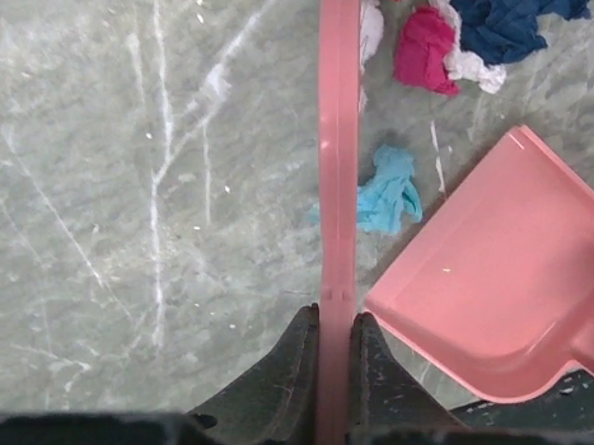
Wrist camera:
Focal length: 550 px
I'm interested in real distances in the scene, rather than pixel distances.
The straight-line distance between point (17,366) and point (0,46) is 18.6 cm.
Point (219,238) sits 33.3 cm from the camera.
From point (248,198) to point (219,238) it is 3.0 cm.
Point (523,224) has a depth from the camera of 33.5 cm.
Seen from the camera, point (0,46) lies at a depth of 29.3 cm.
The camera sees point (248,198) at a depth of 32.7 cm.
The distance from the camera to point (17,366) comes out to 35.2 cm.
Point (122,371) appears at a camera distance of 35.9 cm.
